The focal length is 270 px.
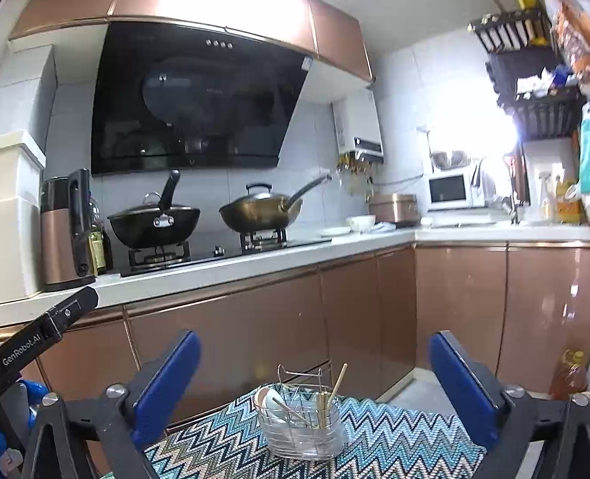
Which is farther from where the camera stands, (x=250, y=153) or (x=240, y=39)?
(x=250, y=153)

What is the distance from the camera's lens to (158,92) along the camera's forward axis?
74.0 cm

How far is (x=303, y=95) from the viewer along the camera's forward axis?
1479 mm

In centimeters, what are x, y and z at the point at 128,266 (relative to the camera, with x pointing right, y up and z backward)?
(-61.3, -9.0, -86.8)

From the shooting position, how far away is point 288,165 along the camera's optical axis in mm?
1482

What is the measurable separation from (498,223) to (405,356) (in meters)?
0.920

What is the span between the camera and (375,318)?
3.295 ft

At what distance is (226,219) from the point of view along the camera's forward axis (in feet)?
3.309

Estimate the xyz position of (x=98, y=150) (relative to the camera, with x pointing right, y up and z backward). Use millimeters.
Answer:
(-759, 347, -809)

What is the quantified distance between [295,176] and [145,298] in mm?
1137

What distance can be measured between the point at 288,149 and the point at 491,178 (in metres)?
1.183

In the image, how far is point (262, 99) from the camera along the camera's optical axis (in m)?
1.041

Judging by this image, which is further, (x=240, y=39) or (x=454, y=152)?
(x=454, y=152)

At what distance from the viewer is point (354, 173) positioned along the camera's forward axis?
177.8 centimetres

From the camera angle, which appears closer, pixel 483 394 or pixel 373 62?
pixel 483 394

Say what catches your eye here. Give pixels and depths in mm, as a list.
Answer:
- woven zigzag cloth [385, 448]: 371 mm

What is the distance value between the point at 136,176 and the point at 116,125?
26.3 centimetres

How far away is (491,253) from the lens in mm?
890
